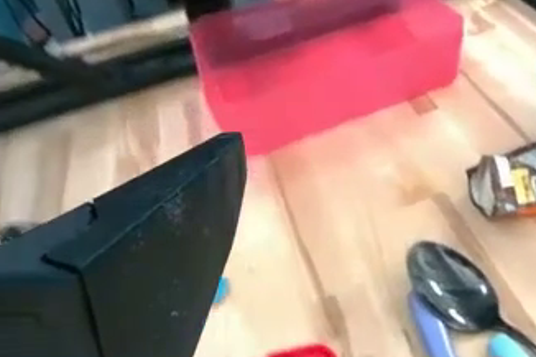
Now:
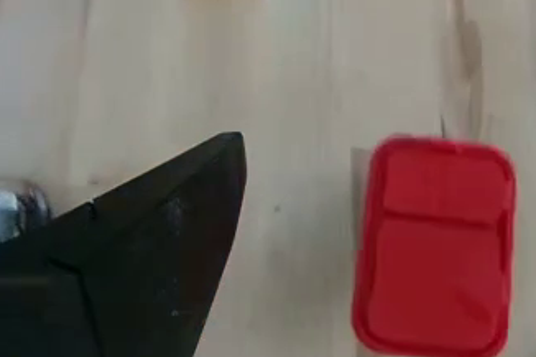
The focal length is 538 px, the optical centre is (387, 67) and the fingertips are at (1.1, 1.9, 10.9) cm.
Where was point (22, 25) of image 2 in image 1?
out of view
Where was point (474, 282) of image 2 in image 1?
out of view
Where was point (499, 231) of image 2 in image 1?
out of view
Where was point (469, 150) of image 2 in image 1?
[301, 351]
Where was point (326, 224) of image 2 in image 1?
out of view
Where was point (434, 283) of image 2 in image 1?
out of view
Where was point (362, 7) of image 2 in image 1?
[249, 319]
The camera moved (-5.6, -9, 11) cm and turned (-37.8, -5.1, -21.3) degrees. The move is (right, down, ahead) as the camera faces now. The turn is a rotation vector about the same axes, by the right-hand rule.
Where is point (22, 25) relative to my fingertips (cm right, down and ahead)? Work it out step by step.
Same point in image 1: out of view, so can't triangulate
Depth by eye ≈ 26.6 cm
Right of the camera ≈ -18.3 cm
Down from the camera ≈ -2.1 cm
From the fingertips = (right, down, depth) − fingertips = (-18.3, -2.1, 26.6) − (1.1, 1.9, 10.9) = (-19.4, -4.0, 15.7) cm
Is that point where the fingertips would close? no
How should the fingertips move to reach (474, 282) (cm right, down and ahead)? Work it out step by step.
Same point in image 1: out of view, so can't triangulate
Depth by eye ≈ 15.9 cm
Right of the camera = (x − centre x) × depth ÷ focal length = (474 − 387) × 15.9 ÷ 538 = 2.6 cm
Down from the camera = (y − centre y) × depth ÷ focal length = (282 − 67) × 15.9 ÷ 538 = 6.4 cm
From the fingertips = (right, down, depth) − fingertips = (2.6, 6.4, 15.9) − (1.1, 1.9, 10.9) = (1.5, 4.5, 5.0) cm
Is that point where the fingertips would close? no
